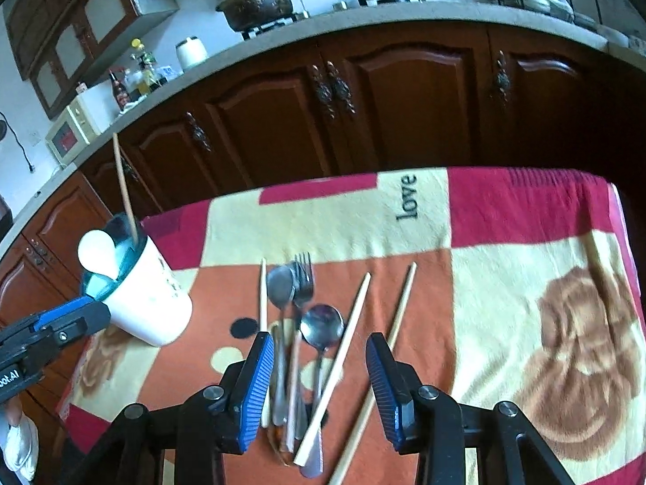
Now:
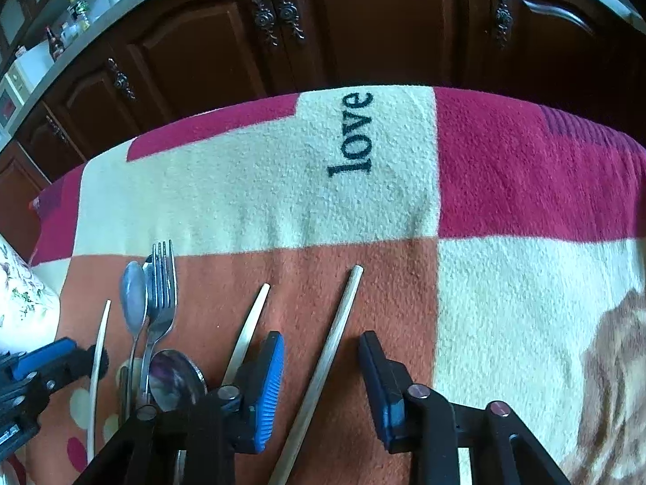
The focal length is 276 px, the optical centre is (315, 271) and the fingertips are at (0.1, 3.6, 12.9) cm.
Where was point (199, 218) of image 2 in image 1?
[321, 242]
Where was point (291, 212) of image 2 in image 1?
[378, 239]
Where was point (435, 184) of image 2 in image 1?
[448, 222]
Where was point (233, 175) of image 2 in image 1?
[342, 219]
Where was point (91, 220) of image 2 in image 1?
[222, 242]
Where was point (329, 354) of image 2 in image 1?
[404, 303]
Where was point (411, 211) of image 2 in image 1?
[437, 236]
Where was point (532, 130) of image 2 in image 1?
[500, 187]
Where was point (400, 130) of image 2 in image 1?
[430, 196]
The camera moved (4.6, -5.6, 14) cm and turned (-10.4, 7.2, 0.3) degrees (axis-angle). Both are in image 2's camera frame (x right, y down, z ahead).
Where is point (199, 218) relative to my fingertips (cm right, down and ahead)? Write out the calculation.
Same point in image 1: (321, 242)
Lens distortion: too large to triangulate
Depth by eye ≈ 17.2 cm
Right of the camera ≈ -7.8 cm
Down from the camera ≈ -3.6 cm
From the fingertips = (right, down, depth) − fingertips = (-7.8, -3.6, 17.2) − (0.1, 3.6, 12.9) = (-7.9, -7.2, 4.3) cm
Between the fingers? no
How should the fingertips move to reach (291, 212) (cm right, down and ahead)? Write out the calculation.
Same point in image 1: (378, 239)
Lens distortion: small
Corrected for the turn = (378, 239) rotated by (10.4, -7.2, -0.3) degrees = (344, 187)
Disparity in x = 344 − 291 = 53 px
Pixels from centre = 344 − 315 = 29 px
Depth = (focal length × move right − pixels from centre × move ahead) ÷ disparity = (276 × 4.6 − 29 × 14) ÷ 53 = (1269.6 − 406) ÷ 53 = 863.6 ÷ 53 = 16.3 cm
Right of the camera = (x − centre x) × depth ÷ focal length = (291 − 315) × 16.3 ÷ 276 = -1.4 cm
Down from the camera = (y − centre y) × depth ÷ focal length = (212 − 271) × 16.3 ÷ 276 = -3.5 cm
From the fingertips = (right, down, depth) − fingertips = (-1.4, -3.5, 16.3) − (0.1, 3.6, 12.9) = (-1.5, -7.1, 3.4) cm
Between the fingers? no
